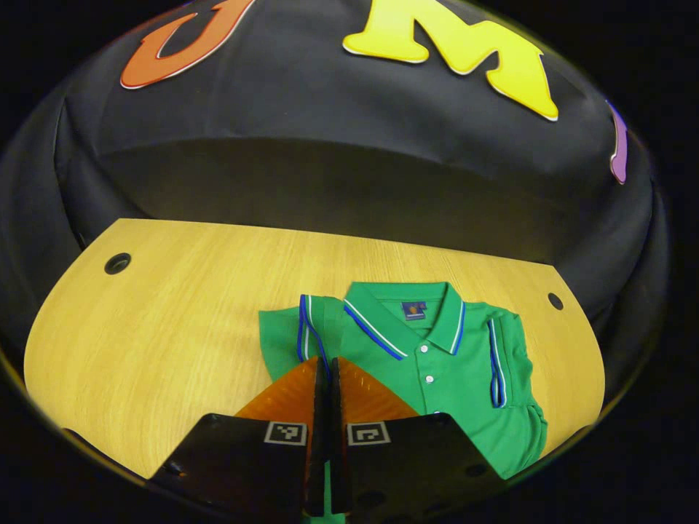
### Distance of the wooden table at x=160, y=327 from camera < 10 cm?
No

### Let me know the depth of the surface at x=145, y=193.
~27.6 cm

### Say whether the surface at x=253, y=417 sits closer to the lens than the green polo shirt at x=444, y=371 does.
Yes

### Find the distance between the wooden table at x=160, y=327 and the green polo shirt at x=444, y=371.
~31.1 cm

### How far is the surface at x=314, y=94 beyond the surface at x=299, y=374 as seen from the camera?
~8.8 cm

### The surface at x=411, y=101 or the surface at x=346, y=414, farther from camera?
The surface at x=411, y=101

